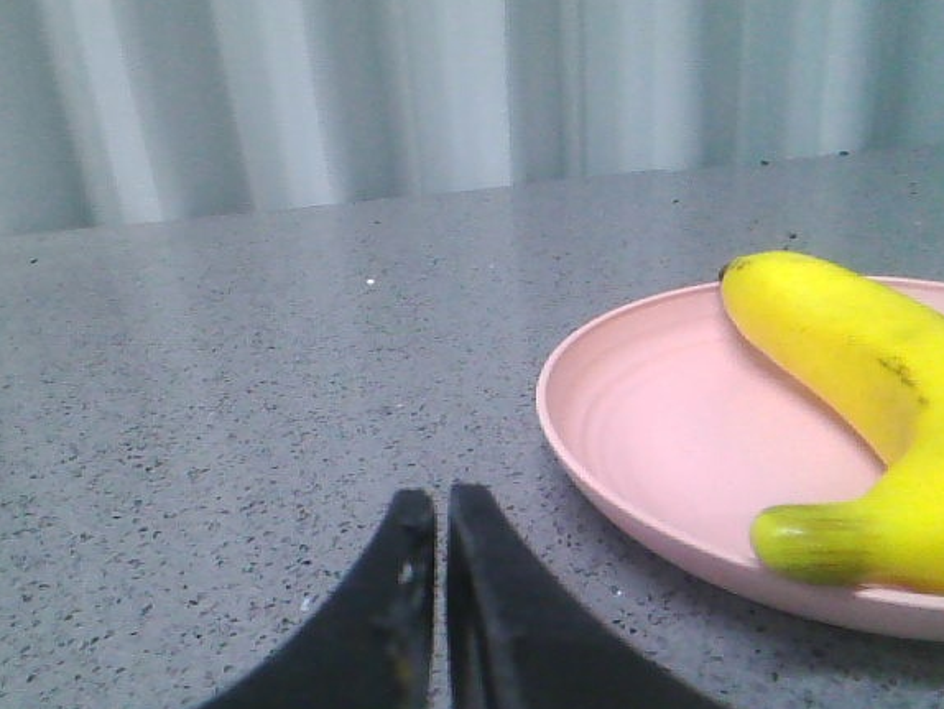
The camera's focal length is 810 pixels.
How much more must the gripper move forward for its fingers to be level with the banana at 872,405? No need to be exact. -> 13 centimeters
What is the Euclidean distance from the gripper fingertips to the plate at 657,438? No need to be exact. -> 19 centimeters
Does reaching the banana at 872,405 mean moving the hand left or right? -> right
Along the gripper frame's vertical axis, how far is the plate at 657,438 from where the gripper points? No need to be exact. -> down: 6 centimeters
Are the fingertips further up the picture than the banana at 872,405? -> no
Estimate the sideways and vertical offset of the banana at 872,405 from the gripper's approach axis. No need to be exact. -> right: 13 centimeters / down: 3 centimeters
